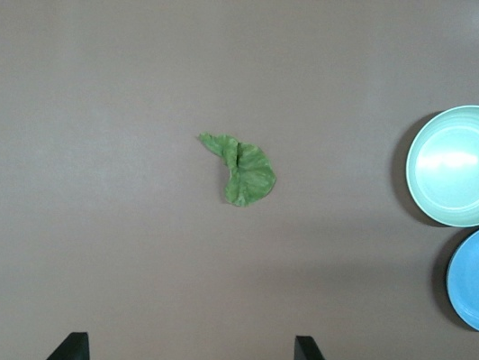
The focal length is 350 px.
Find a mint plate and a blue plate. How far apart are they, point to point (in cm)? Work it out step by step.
Mint plate: pixel (455, 166), depth ≈ 57.8 cm
Blue plate: pixel (476, 280), depth ≈ 59.7 cm
Gap across the image ≈ 19.9 cm
Depth gap = 59.7 - 57.8 = 1.9 cm
Distance = sqrt(gap across the image^2 + depth gap^2) = sqrt(19.9^2 + 1.9^2) = 20.0 cm
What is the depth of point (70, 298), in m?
0.621
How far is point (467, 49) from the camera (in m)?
0.573
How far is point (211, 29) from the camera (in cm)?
57.7
